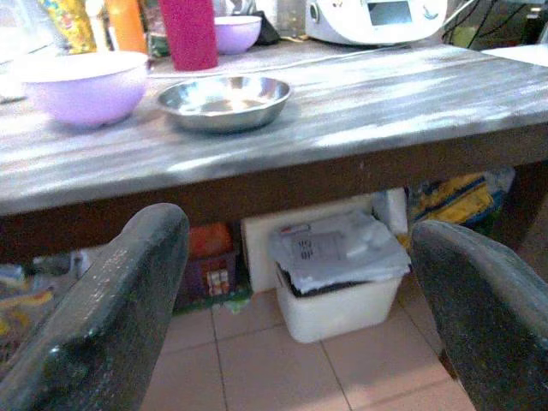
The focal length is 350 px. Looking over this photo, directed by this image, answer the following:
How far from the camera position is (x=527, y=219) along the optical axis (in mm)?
571

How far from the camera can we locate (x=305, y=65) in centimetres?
61.3

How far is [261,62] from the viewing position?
648mm

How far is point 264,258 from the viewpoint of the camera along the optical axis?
1.000m

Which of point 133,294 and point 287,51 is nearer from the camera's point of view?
point 133,294

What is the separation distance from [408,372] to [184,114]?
0.851 meters

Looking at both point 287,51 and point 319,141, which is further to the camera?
point 287,51

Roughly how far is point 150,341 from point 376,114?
38.4cm

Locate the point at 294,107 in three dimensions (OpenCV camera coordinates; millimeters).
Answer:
(21, -120, 431)

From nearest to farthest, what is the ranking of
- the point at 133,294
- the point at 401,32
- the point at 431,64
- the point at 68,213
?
the point at 133,294 < the point at 68,213 < the point at 431,64 < the point at 401,32

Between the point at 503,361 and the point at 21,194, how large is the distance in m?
0.346

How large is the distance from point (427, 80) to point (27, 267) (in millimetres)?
899

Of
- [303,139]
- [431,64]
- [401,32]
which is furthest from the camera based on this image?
[401,32]

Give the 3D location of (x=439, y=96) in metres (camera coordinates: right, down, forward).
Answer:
(0.210, -0.140, 0.450)

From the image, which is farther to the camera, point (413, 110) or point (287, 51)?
point (287, 51)

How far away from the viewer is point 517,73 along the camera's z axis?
529mm

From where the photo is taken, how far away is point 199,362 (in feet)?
2.973

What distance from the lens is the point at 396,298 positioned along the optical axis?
3.457 ft

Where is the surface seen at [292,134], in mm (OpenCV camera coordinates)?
(15, -74, 368)

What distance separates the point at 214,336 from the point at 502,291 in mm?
994

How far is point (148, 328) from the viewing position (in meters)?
0.072

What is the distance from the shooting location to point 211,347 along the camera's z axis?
3.087ft

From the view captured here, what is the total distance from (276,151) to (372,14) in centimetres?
51.6
